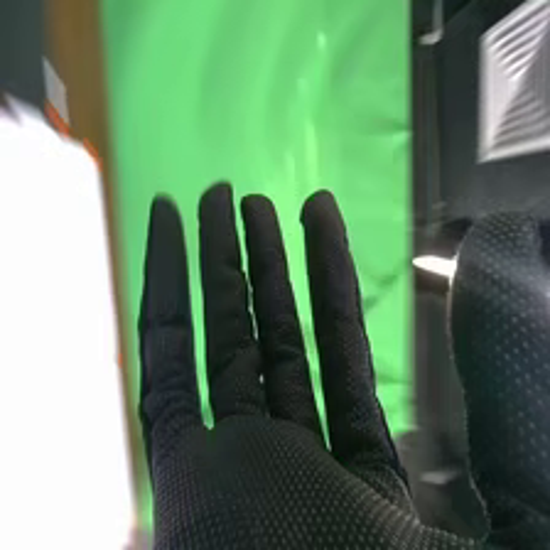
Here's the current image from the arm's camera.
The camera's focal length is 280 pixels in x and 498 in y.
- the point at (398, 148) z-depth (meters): 1.27
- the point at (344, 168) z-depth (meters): 1.25
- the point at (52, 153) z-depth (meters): 0.27
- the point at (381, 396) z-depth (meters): 1.29
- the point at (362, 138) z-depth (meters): 1.25
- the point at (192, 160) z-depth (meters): 1.16
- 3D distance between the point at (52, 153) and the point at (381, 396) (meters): 1.30
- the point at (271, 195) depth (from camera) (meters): 1.21
